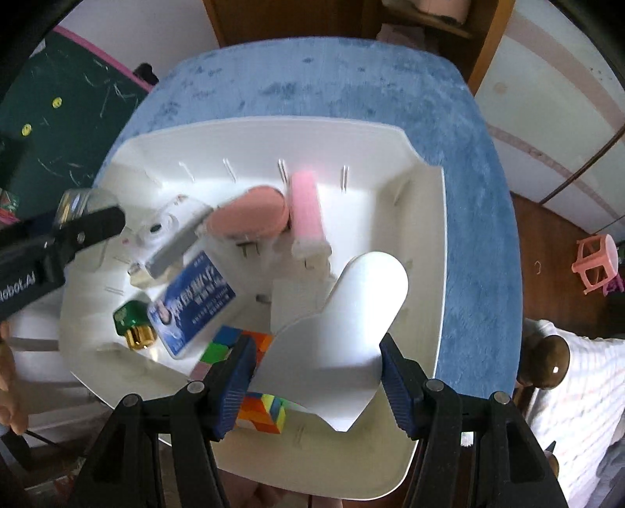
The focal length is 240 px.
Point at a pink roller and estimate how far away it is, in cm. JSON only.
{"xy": [307, 209], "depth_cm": 18.1}
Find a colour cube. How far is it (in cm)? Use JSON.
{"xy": [260, 406], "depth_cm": 12.1}
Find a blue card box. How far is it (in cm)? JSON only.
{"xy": [191, 305], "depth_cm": 17.3}
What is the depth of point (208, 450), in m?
0.046
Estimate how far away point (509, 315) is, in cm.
18.4
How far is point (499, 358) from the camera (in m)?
0.176
